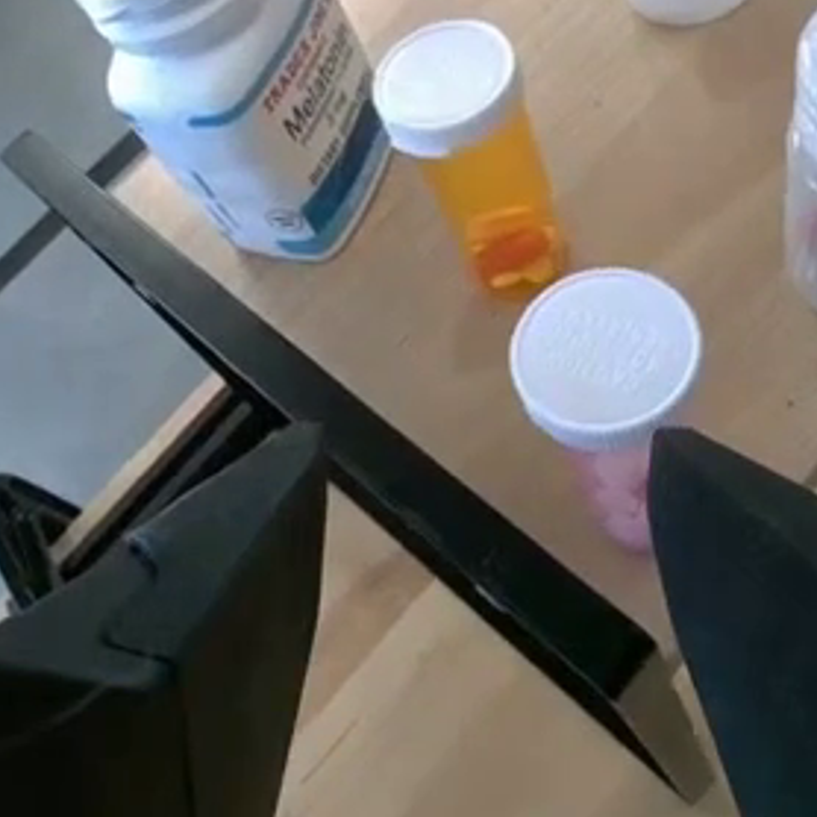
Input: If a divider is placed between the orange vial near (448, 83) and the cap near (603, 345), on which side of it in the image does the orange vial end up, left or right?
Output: left
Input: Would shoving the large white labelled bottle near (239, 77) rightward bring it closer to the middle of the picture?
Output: yes
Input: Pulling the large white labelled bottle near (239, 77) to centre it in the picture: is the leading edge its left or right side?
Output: right
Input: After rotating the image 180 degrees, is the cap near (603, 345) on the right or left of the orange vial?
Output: left
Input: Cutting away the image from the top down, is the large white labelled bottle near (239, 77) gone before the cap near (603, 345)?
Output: yes
